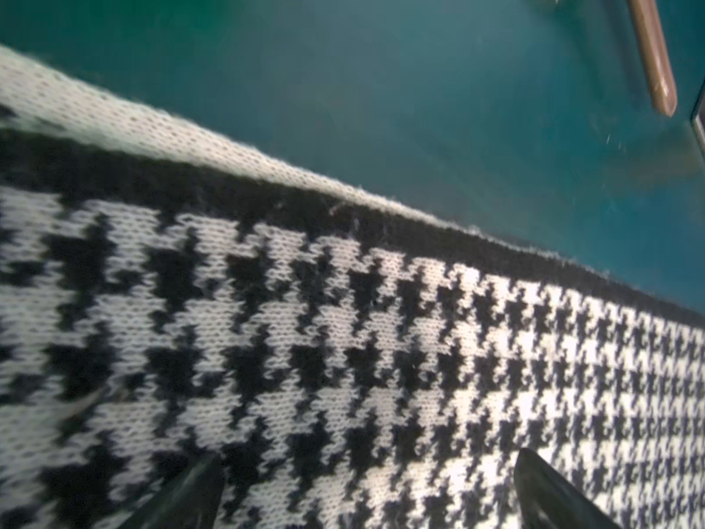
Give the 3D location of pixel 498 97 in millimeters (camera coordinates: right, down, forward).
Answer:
(77, -82, 154)

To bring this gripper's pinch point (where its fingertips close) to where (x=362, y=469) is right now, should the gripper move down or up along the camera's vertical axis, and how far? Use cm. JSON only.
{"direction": "down", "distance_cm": 1.8}

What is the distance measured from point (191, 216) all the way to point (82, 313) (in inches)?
1.42

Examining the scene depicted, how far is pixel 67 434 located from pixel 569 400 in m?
0.216

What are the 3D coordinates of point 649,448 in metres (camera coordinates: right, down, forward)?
(0.212, 0.123, 0.194)

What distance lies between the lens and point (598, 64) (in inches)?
7.57

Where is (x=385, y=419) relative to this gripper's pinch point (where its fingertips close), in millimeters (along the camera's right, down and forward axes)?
(8, 3, 21)

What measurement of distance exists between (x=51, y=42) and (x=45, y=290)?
0.063 meters

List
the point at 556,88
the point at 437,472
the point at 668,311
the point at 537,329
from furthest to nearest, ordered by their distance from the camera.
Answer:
1. the point at 668,311
2. the point at 556,88
3. the point at 537,329
4. the point at 437,472

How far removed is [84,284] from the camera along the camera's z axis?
3.27 inches

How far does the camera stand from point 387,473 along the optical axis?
0.113 m

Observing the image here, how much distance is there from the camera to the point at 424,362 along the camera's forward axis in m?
0.122

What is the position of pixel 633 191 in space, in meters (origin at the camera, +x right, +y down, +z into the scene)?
(0.202, -0.049, 0.203)

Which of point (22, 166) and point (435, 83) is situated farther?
point (435, 83)

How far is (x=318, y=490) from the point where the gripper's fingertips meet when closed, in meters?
0.028

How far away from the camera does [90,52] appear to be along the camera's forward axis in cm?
9.0

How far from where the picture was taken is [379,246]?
0.119 m

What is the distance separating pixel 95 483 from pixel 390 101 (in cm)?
15.4

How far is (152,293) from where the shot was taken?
89 millimetres

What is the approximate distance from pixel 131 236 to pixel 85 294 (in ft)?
0.059

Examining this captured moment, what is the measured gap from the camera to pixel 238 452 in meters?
0.093

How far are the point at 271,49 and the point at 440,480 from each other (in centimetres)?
17.3

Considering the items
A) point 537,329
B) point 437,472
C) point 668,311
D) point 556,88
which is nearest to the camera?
point 437,472

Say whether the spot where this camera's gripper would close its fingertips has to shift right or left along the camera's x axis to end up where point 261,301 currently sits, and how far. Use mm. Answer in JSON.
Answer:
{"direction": "left", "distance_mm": 35}

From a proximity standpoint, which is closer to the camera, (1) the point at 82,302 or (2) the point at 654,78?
(1) the point at 82,302

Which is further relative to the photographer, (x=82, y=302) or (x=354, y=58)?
(x=354, y=58)

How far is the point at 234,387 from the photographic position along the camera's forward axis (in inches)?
3.70
